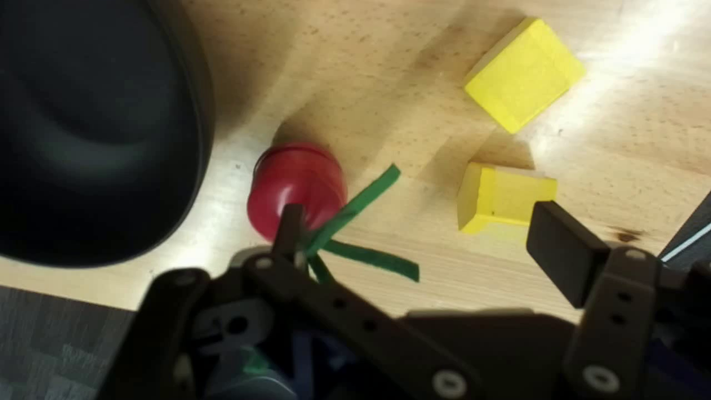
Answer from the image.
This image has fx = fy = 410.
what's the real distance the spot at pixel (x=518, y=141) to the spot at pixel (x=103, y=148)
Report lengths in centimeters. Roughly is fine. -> 25
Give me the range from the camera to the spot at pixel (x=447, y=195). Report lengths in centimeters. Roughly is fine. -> 25
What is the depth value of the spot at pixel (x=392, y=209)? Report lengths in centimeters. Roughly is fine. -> 26
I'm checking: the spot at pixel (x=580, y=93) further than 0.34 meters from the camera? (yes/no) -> no
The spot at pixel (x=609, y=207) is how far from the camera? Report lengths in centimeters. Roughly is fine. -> 25
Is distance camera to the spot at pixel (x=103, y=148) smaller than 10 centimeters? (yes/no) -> no
